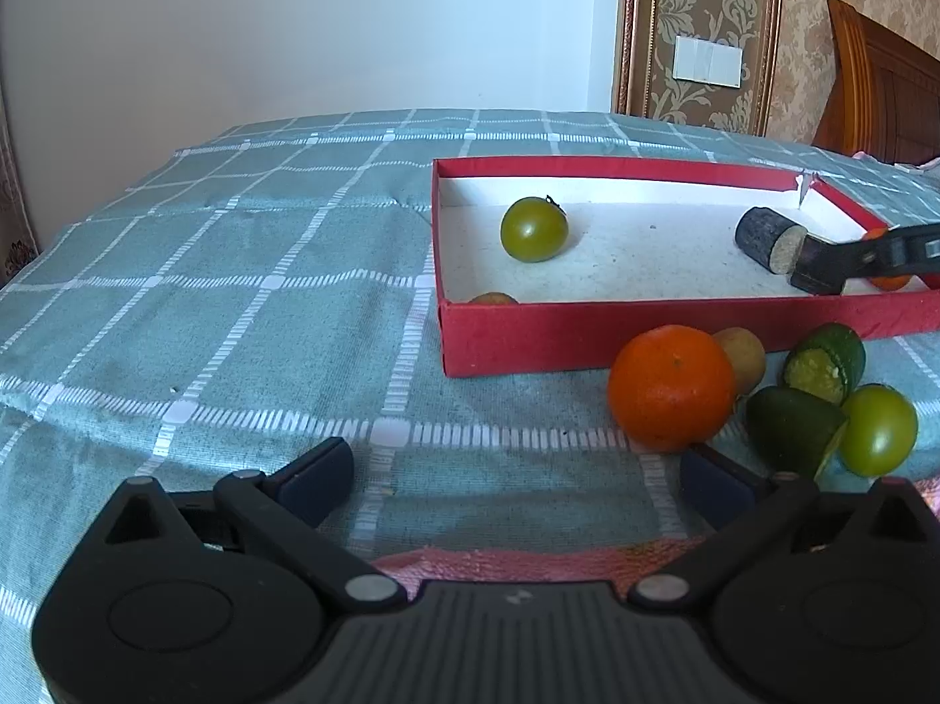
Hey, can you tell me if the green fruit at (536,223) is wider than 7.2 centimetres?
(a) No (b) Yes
(a) No
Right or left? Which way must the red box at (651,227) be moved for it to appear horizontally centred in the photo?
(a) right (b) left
(b) left
